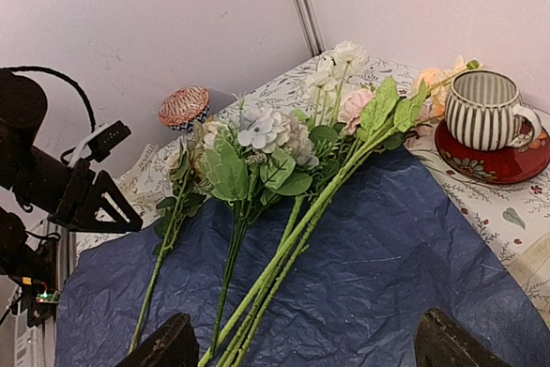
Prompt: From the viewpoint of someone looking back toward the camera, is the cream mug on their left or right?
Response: left

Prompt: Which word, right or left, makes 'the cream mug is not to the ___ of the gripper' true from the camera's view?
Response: left

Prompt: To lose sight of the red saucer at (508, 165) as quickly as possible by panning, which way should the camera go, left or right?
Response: left

